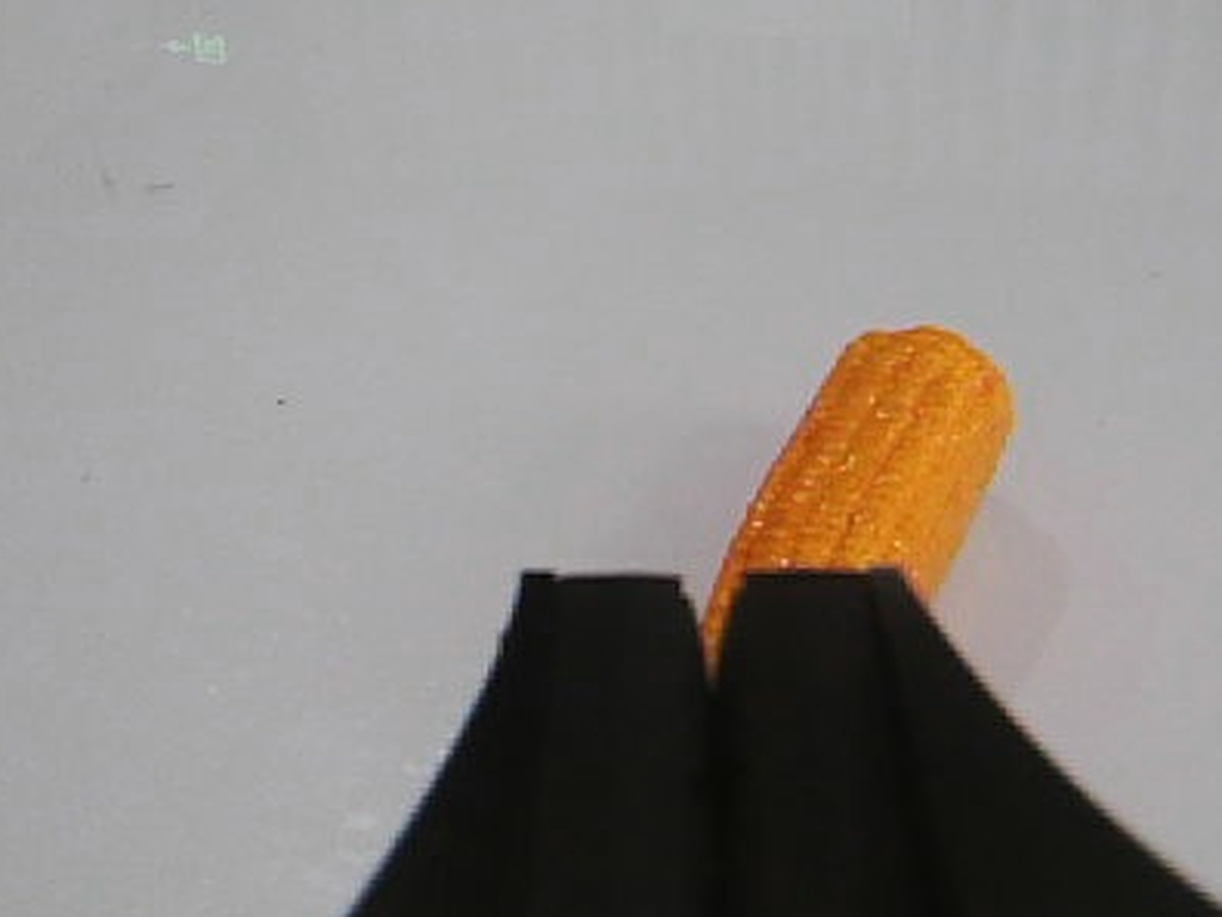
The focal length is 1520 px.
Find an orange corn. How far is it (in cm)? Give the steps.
Pixel: (884, 455)
Endpoints: (770, 470), (955, 562)
Size in the image = √((955 - 770)² + (562 - 470)²) = 207 px
Physical size ≈ 4.6 cm
Distance from the camera = focal length · physical size / size in the image = 1520 · 4.6 / 207 = 33.8 cm
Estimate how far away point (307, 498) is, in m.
0.397
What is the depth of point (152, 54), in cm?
66.4
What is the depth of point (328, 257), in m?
0.506
